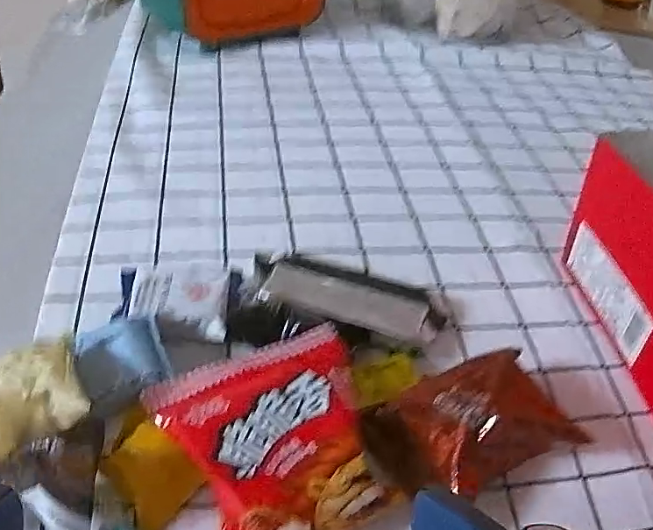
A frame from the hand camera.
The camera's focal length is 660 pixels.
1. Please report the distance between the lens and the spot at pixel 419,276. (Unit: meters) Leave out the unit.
0.445
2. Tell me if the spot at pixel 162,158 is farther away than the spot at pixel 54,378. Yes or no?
Yes
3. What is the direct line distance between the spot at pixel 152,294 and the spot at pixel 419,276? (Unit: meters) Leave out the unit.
0.178
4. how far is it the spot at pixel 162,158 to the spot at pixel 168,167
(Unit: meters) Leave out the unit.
0.018
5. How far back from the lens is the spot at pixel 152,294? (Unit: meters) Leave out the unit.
0.390
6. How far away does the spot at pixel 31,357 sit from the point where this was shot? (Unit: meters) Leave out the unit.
0.300
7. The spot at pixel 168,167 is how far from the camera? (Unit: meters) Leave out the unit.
0.530
